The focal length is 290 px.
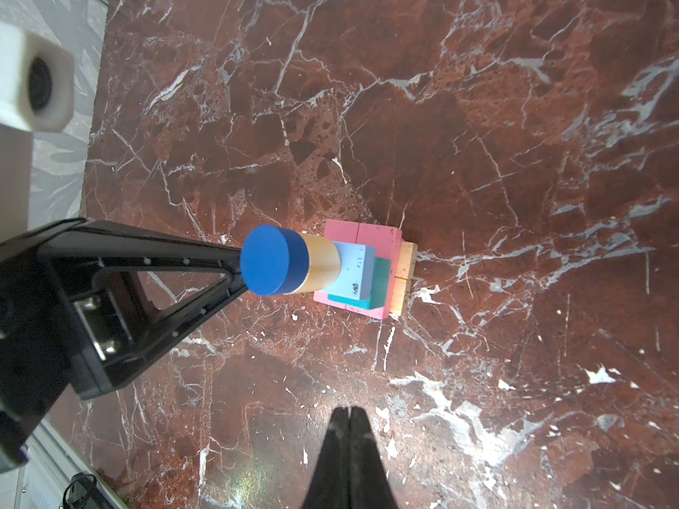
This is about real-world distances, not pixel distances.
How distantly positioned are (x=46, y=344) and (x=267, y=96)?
26.8cm

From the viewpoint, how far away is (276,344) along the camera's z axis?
275mm

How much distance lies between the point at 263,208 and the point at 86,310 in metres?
0.189

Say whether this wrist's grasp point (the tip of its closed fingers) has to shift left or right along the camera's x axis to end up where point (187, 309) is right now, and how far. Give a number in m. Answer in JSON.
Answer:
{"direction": "left", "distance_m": 0.078}

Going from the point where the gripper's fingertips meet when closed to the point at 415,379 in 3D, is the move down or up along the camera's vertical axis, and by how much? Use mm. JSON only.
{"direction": "down", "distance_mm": 35}

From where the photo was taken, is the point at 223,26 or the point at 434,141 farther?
the point at 223,26

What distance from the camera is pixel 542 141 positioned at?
0.182 m

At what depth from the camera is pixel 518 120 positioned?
0.190m

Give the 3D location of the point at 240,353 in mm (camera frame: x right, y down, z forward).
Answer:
(-101, 95, 297)

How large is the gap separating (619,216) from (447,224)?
94mm

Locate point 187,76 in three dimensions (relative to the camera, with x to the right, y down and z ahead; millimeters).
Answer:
(-195, -214, 375)

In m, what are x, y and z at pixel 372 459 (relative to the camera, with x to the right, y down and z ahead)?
(0.008, 0.046, 0.069)

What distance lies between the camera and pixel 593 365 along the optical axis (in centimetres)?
16.2

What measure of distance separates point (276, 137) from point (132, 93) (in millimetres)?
310

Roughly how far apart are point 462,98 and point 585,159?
87 mm

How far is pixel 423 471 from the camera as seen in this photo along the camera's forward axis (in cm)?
20.3

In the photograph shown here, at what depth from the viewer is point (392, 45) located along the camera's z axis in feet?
0.780

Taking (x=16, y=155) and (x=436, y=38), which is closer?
(x=16, y=155)

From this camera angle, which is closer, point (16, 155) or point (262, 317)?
point (16, 155)

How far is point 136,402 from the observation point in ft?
1.253

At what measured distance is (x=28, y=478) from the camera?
0.522m

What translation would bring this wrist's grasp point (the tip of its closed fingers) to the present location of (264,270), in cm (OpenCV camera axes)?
(-3.4, -4.4, 3.5)

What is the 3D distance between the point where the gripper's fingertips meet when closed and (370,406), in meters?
0.147

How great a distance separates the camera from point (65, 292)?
11.5 centimetres

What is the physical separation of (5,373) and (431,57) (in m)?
0.285

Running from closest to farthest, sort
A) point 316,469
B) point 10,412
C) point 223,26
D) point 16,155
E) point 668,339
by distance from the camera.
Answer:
point 316,469
point 10,412
point 16,155
point 668,339
point 223,26

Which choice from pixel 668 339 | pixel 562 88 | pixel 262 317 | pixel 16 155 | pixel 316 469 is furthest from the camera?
pixel 262 317
